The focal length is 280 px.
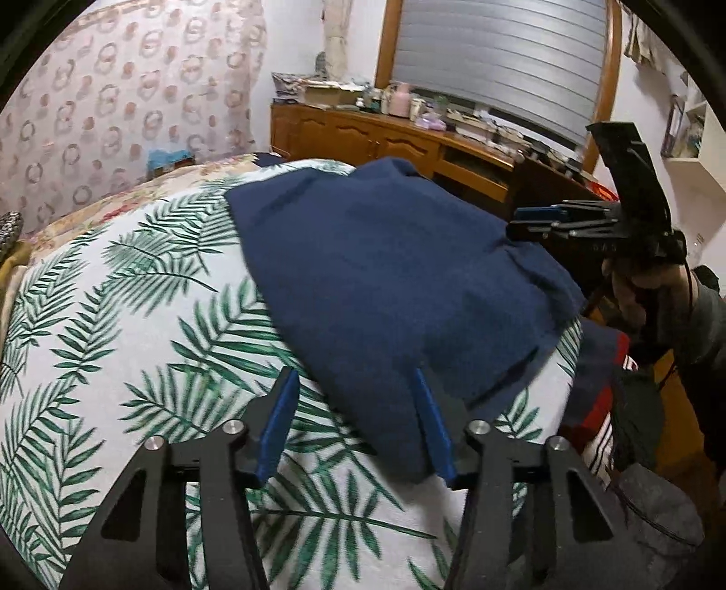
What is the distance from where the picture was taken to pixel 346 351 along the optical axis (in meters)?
0.146

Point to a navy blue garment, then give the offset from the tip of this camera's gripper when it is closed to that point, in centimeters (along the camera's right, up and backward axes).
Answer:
(394, 282), offset (2.5, 5.0, -4.5)

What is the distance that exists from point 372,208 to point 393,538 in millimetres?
236

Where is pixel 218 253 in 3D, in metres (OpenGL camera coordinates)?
(-0.118, 0.047, -0.221)

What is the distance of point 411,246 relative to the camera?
205 millimetres

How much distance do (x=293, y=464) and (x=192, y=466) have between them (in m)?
0.065

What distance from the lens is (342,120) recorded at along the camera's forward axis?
1397 millimetres

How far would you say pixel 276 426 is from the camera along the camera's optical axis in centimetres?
8.2

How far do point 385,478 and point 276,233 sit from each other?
19.7cm

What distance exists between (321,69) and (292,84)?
338mm

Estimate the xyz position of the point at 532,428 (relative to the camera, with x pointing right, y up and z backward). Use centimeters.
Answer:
(11.2, -7.6, -14.0)

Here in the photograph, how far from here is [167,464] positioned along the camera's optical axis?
57mm

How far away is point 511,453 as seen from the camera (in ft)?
0.213

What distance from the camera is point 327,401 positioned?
0.474 ft

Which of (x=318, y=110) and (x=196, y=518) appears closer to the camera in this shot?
(x=196, y=518)

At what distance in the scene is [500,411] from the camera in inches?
5.74

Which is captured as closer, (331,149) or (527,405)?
(527,405)

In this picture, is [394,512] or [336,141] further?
[336,141]
